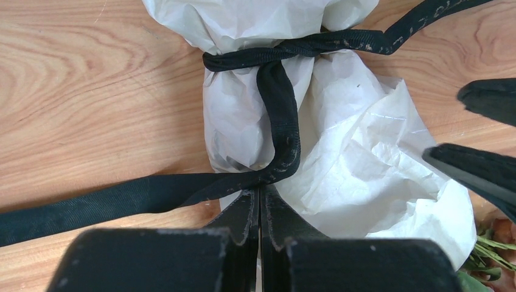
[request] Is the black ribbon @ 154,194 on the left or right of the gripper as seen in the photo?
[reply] left
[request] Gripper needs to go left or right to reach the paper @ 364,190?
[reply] right
